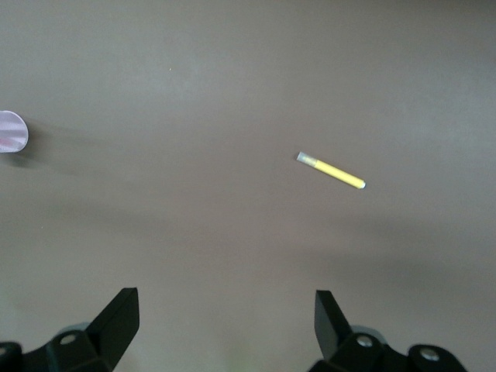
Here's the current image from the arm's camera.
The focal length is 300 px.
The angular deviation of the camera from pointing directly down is 12°.
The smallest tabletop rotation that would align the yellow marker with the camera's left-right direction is 24°.
